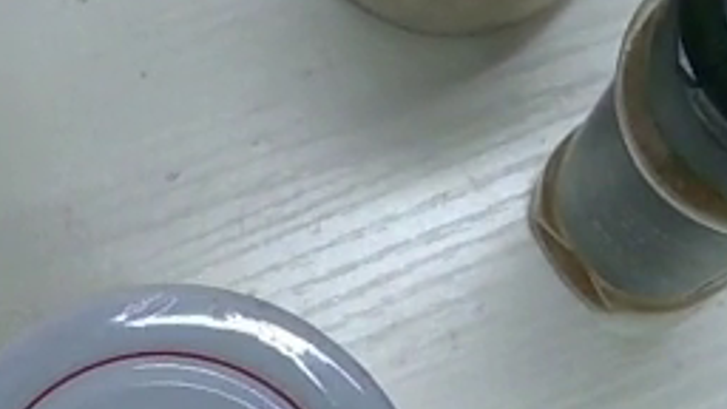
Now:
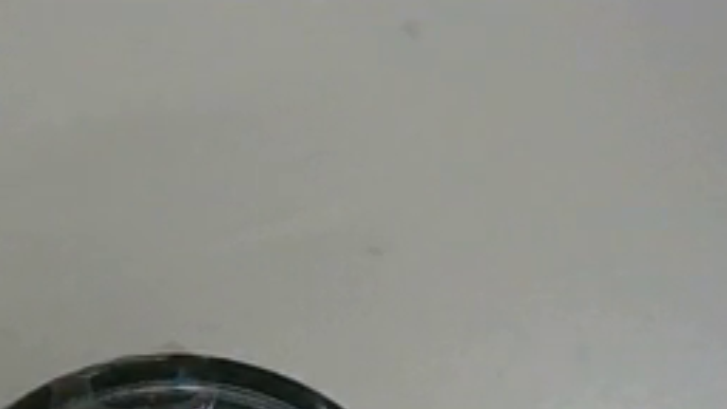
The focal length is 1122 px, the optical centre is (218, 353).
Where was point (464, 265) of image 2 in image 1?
out of view
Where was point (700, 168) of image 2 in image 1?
out of view
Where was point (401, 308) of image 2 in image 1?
out of view
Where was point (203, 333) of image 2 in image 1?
out of view
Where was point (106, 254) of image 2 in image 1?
out of view
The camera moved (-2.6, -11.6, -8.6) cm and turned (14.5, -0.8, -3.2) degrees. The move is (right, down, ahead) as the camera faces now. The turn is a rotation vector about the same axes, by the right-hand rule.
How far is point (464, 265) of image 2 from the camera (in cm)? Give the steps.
In image 1: out of view, so can't triangulate
Depth by eye: about 37.5 cm
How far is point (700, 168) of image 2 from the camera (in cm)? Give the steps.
In image 1: out of view, so can't triangulate
Depth by eye: about 38.0 cm
